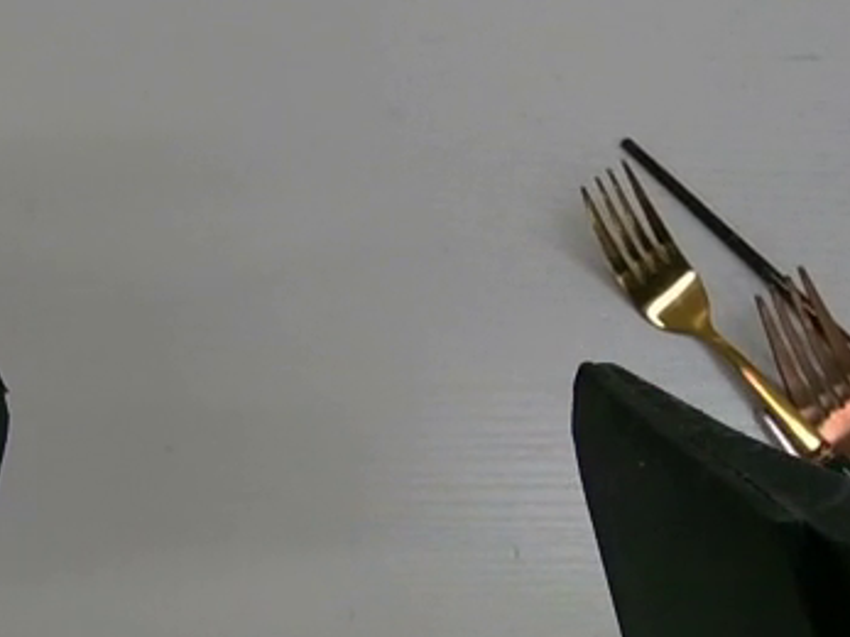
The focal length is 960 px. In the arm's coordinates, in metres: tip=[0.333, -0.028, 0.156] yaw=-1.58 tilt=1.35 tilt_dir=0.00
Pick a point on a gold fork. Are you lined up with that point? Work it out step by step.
Gold fork: pixel (836, 395)
Where the gripper would land if it went straight down: (312, 559)
Error right in the picture ~ 0.160 m
Error up in the picture ~ 0.045 m
Picture right, in the arm's axes = (cos(yaw), sin(yaw)) = (cos(-1.58), sin(-1.58)) = (-0.009, -1.000)
Picture up, in the arm's axes = (-sin(yaw), cos(yaw)) = (1.000, -0.009)
Move = error right * picture right + error up * picture up = 0.160 * (-0.009, -1.000) + 0.045 * (1.000, -0.009) = (0.044, -0.160) m
Goal = tip + move = (0.333, -0.028) + (0.044, -0.160) = (0.377, -0.188) m
Distance to move = sqrt(0.044**2 + (-0.160)**2) = 0.166 m
Lined up (within 0.02 m)? 0.166 >= 0.02, so no
